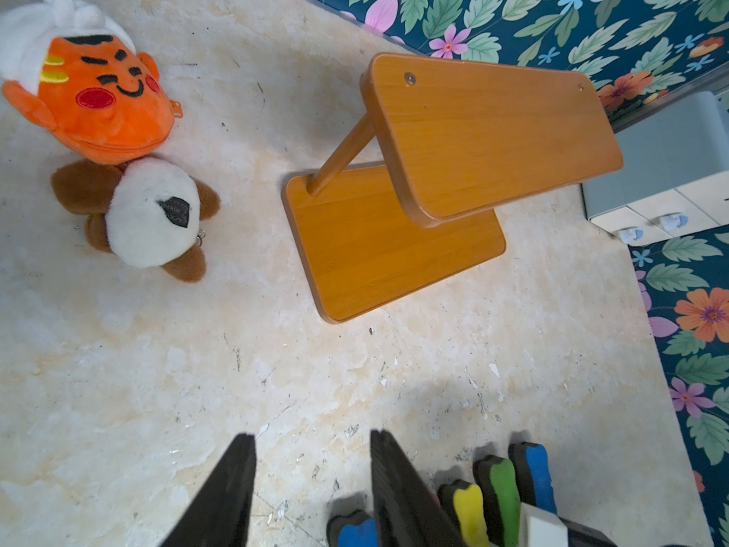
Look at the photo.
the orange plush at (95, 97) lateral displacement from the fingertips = Left: 13.4 cm
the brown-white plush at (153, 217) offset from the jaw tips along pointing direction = 13.8 cm
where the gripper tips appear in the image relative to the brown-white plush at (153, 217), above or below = Below
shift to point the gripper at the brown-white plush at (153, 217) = Left: 11.0 cm; up: 2.5 cm
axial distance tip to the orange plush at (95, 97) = 14.9 cm
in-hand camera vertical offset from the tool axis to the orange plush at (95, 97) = Up: 9.2 cm
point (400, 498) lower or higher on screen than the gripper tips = Lower
